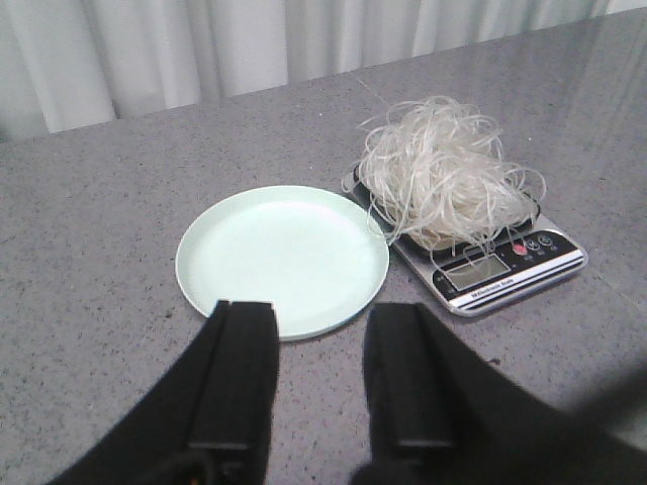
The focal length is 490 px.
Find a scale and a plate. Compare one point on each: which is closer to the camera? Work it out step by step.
Scale: pixel (475, 282), depth ≈ 40.9 cm
Plate: pixel (301, 250), depth ≈ 45.7 cm
Depths: 40.9 < 45.7
Closer: scale
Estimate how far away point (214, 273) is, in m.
0.434
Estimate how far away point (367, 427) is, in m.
0.337
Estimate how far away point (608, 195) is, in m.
0.536
